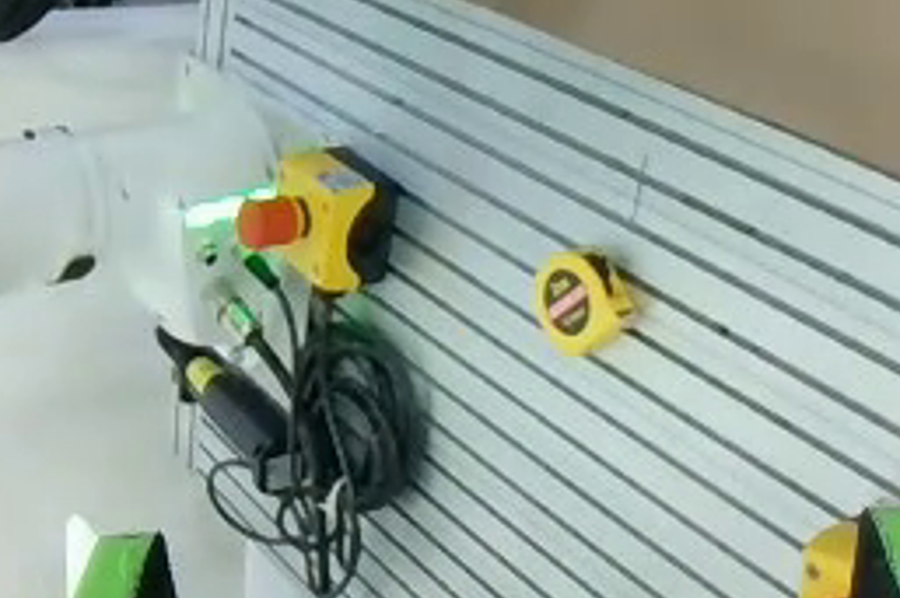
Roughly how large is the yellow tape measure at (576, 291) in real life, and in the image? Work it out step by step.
Actual size ≈ 6.0 cm
Endpoints: (558, 255), (603, 345)
Apparent size = √((603 - 558)² + (345 - 255)²) = 101 px
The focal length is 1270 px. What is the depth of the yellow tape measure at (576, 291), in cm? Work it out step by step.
Distance from the camera = focal length · actual size / apparent size = 1270 · 6.0 / 101 = 75.4 cm
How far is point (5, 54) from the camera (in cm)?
203.6
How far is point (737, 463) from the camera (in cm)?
68.4
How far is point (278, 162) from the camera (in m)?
0.991
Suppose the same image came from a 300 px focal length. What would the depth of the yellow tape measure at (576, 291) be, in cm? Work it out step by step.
Distance from the camera = focal length · actual size / apparent size = 300 · 6.0 / 101 = 17.8 cm
